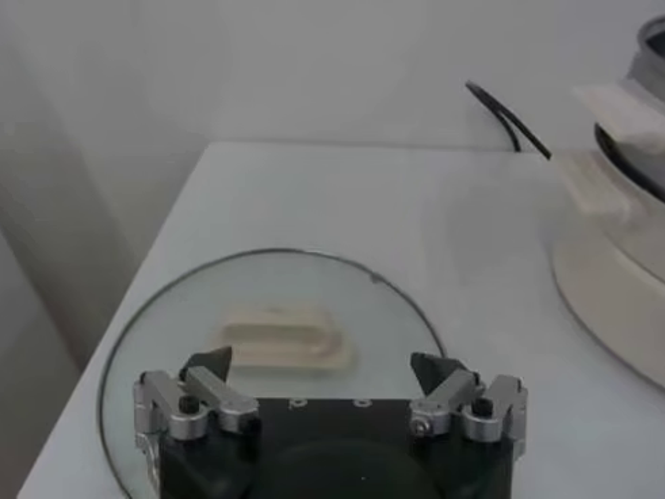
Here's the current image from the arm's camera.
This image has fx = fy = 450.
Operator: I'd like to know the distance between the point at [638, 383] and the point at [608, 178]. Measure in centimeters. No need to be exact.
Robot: 17 cm
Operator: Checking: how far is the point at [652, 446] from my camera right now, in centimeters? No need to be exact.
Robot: 34 cm
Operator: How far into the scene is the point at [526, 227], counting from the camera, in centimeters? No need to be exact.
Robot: 52 cm
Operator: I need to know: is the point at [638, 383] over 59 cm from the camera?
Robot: no
